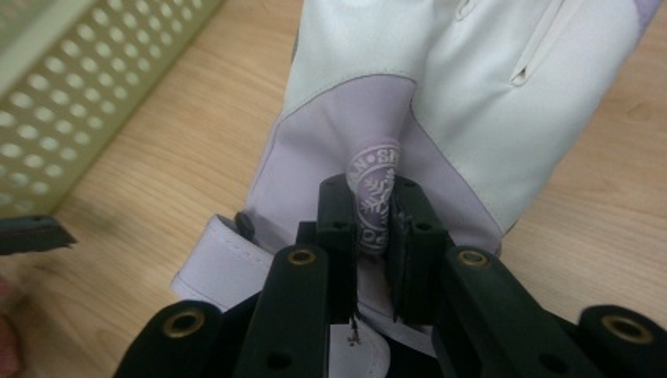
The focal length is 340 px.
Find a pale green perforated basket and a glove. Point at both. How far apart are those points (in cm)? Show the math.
Pale green perforated basket: pixel (88, 51), depth ≈ 23.4 cm
Glove: pixel (445, 90), depth ≈ 10.4 cm
Difference in the image plane ≈ 21.3 cm
Depth difference = 23.4 − 10.4 = 13.0 cm
Distance = √(difference in the image plane² + depth difference²) = √(21.3² + 13.0²) = 25.0 cm
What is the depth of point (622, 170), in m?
0.20
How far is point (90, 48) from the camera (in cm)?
23.3
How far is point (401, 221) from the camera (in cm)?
8.1
